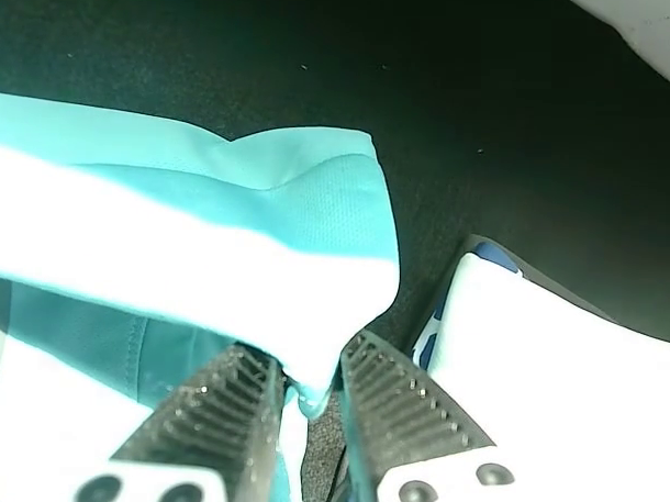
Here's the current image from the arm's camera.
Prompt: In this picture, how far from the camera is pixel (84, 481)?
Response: 7.3 cm.

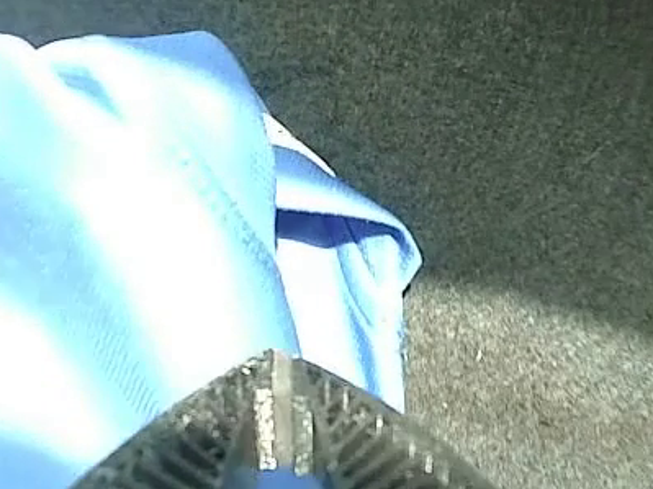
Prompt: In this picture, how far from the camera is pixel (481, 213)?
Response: 19.4 cm.

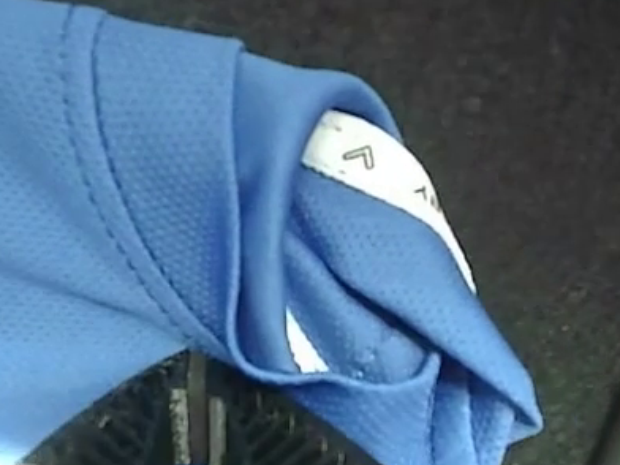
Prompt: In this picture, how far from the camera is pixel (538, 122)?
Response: 13.0 cm.

